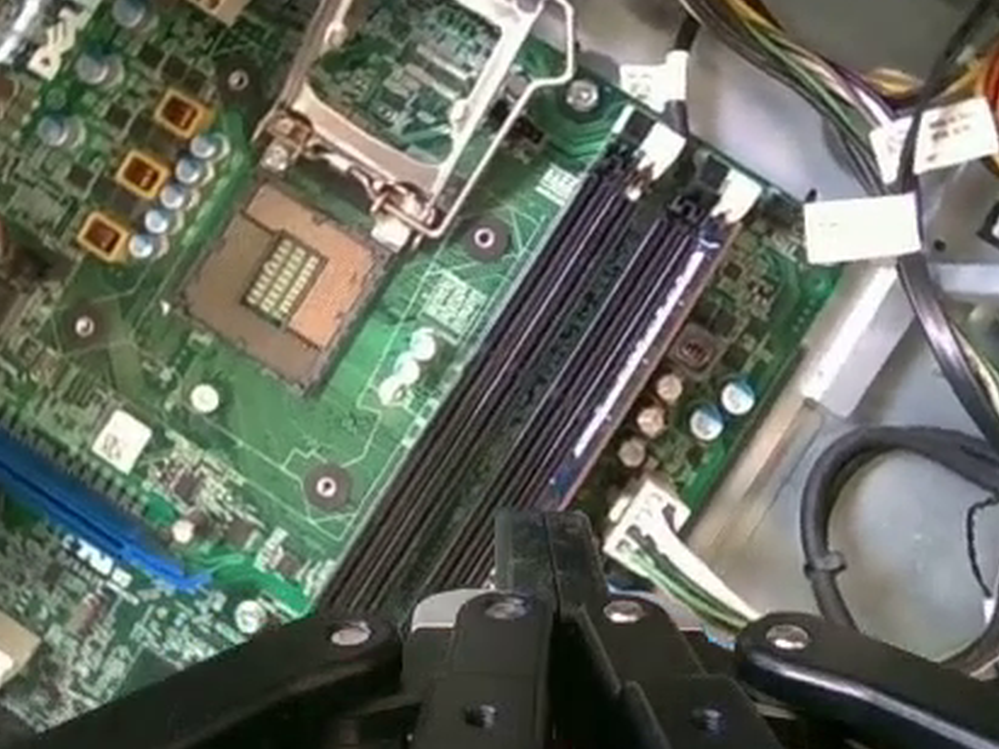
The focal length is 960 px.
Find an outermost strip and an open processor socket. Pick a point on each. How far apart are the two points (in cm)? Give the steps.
Outermost strip: pixel (668, 321), depth ≈ 20.9 cm
Open processor socket: pixel (294, 272), depth ≈ 24.4 cm
Difference across the image ≈ 8.8 cm
Depth difference = 24.4 - 20.9 = 3.5 cm
Total distance = √(difference across the image² + depth difference²) = √(8.8² + 3.5²) = 9.5 cm
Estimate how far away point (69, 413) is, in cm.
24.8
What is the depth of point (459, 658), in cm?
10.1
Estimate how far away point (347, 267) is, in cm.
24.1
